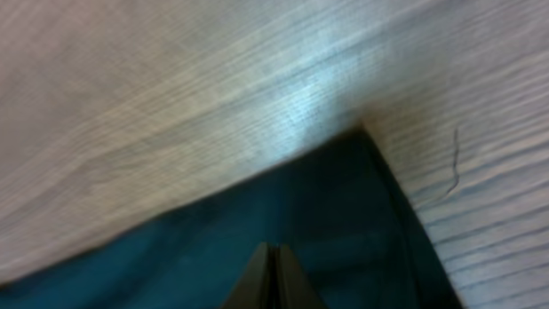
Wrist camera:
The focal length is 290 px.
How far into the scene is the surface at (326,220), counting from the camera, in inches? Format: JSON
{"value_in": 7.1}
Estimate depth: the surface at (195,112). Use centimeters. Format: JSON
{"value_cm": 18.8}
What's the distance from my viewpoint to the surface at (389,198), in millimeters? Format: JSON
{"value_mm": 167}
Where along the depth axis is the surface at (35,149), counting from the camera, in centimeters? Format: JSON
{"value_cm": 23.0}
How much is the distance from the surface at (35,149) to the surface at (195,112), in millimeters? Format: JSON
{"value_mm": 150}
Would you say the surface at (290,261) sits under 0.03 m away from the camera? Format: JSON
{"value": false}
